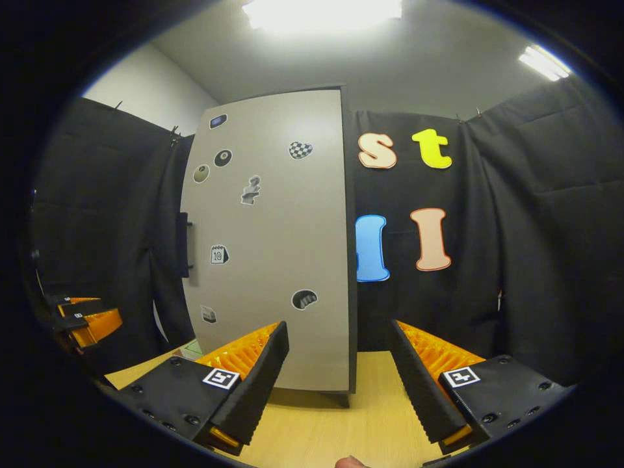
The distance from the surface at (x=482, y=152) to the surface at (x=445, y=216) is 436 mm.
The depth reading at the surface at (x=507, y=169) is 522 mm.
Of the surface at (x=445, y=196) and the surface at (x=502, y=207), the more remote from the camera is the surface at (x=445, y=196).
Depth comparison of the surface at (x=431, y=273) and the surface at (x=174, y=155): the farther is the surface at (x=174, y=155).
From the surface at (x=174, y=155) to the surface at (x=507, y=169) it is 1818 mm.
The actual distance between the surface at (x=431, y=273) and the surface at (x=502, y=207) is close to 446 mm.
